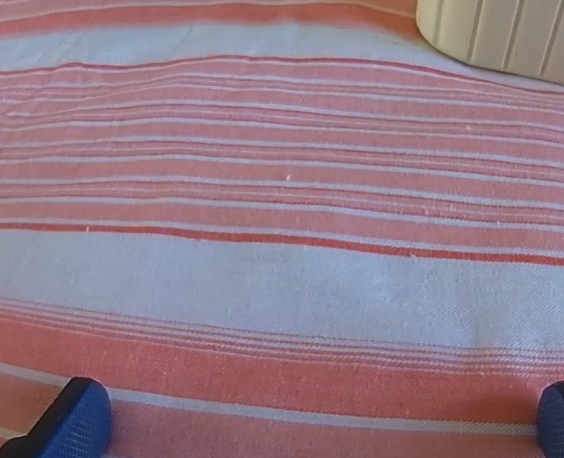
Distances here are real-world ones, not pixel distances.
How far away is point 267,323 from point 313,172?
0.163ft

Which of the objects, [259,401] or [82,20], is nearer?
[259,401]

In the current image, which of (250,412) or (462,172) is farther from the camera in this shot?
(462,172)

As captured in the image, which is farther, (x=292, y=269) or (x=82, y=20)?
(x=82, y=20)

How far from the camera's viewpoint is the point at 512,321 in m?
0.117

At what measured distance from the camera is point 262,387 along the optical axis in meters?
0.112

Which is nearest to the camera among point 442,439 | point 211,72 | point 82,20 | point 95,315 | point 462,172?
point 442,439

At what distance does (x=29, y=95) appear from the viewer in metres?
0.186

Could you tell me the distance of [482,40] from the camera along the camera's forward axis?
0.562 ft

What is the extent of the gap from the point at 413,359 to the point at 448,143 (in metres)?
0.073

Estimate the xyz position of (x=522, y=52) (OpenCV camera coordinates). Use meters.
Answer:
(0.088, -0.067, 0.169)

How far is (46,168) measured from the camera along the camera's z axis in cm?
16.0

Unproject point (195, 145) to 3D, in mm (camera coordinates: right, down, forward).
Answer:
(-27, -26, 160)

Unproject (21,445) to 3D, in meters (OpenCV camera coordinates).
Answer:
(-0.049, 0.040, 0.081)

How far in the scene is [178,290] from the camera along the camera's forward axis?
0.422ft

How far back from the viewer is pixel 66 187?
0.153 meters

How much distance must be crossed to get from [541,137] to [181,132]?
4.70 inches

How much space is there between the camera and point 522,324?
11.6cm

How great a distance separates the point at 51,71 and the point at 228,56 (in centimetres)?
7.7

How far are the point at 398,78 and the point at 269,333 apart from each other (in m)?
0.105

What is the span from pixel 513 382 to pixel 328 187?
7.3 centimetres

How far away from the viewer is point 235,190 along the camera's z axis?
14.7 cm

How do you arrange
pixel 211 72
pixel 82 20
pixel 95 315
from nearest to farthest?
1. pixel 95 315
2. pixel 211 72
3. pixel 82 20
